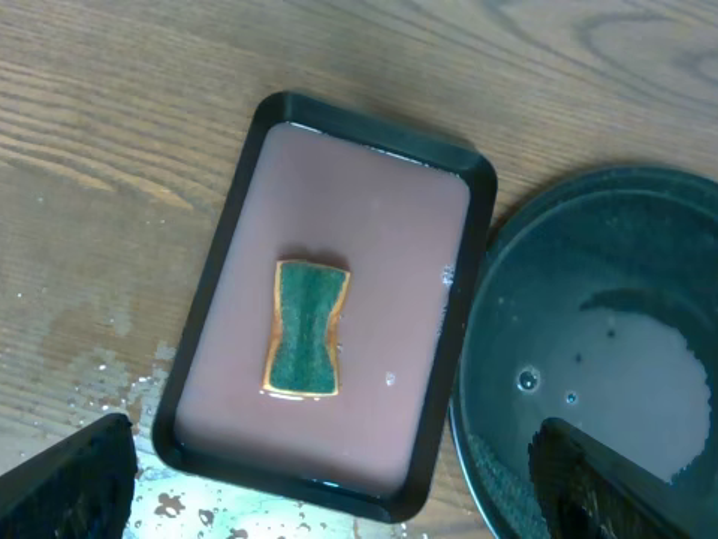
Query: Where does the green sponge located at x=305, y=330 sit laterally compared with the fingertips?
Result: 2.0 centimeters left
Query: Compute the distance along the gripper's forward axis from the finger tips to the green sponge located at x=305, y=330.
Result: 21.7 centimeters
